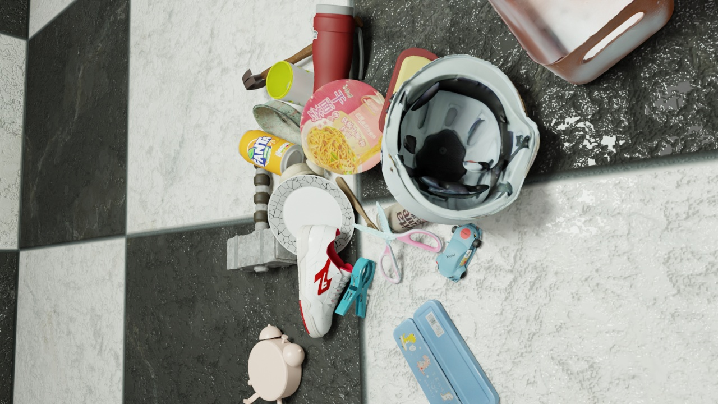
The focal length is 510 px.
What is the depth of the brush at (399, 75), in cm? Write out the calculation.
Opposite edges: (434, 54), (379, 129)
Physical size parallel to the image plane ≈ 17.2 cm
Size in the image = sqrt((434 - 379)^2 + (129 - 54)^2) = 93 px
Distance from the camera = focal length * physical size / size in the image = 510 * 17.2 / 93 = 94.3 cm
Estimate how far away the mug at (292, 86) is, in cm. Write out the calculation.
Opposite edges: (267, 74), (312, 93)
Physical size parallel to the image plane ≈ 10.9 cm
Size in the image = sqrt((312 - 267)^2 + (93 - 74)^2) = 49 px
Distance from the camera = focal length * physical size / size in the image = 510 * 10.9 / 49 = 113.4 cm
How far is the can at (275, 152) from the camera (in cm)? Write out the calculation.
Opposite edges: (240, 138), (302, 162)
Physical size parallel to the image plane ≈ 14.8 cm
Size in the image = sqrt((302 - 240)^2 + (162 - 138)^2) = 66 px
Distance from the camera = focal length * physical size / size in the image = 510 * 14.8 / 66 = 114.4 cm
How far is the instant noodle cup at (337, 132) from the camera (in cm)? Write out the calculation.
Opposite edges: (342, 79), (342, 174)
Physical size parallel to the image plane ≈ 18.5 cm
Size in the image = 174 - 79 = 95 px
Distance from the camera = focal length * physical size / size in the image = 510 * 18.5 / 95 = 99.3 cm
